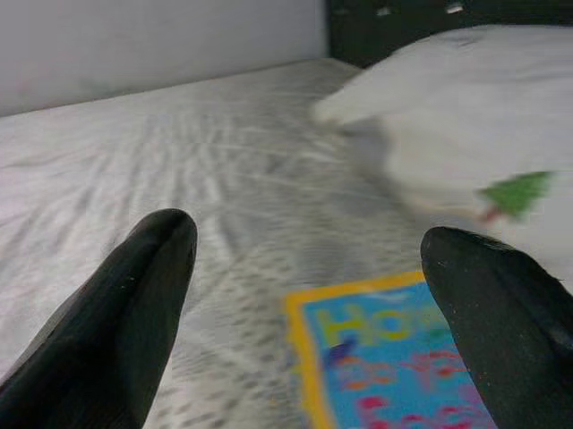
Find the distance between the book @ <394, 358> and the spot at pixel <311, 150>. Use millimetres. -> 445
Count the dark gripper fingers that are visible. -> Two fingers
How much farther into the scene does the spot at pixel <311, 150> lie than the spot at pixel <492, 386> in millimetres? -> 591
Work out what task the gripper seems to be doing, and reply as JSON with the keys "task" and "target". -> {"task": "reaching toward an item lying on a bed, perhaps to pick it up", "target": "blue book-like item with a yellow border"}
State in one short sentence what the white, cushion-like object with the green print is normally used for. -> It is normally used to rest the head on while lying down.
